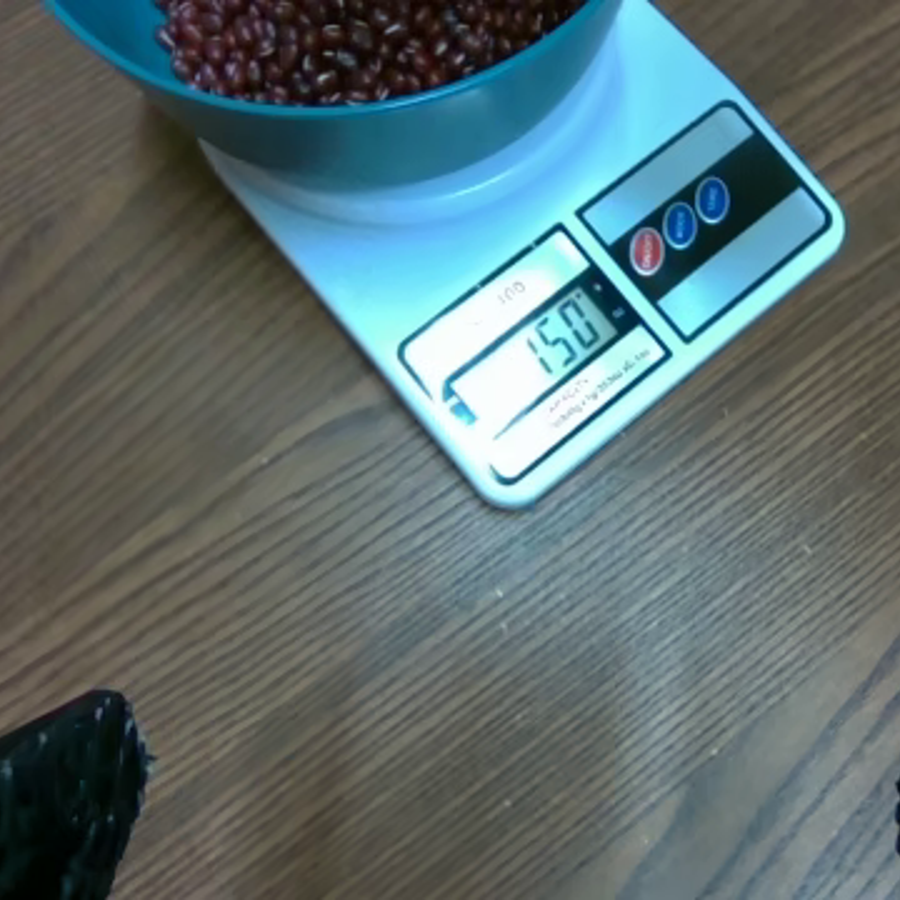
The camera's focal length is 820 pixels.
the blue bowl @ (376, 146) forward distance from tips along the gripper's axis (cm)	13.8
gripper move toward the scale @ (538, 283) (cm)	right by 0.1 / up by 0.7 / forward by 18.3
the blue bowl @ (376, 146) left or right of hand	left
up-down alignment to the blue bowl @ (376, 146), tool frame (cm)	up by 5.3
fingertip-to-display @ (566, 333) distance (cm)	17.5
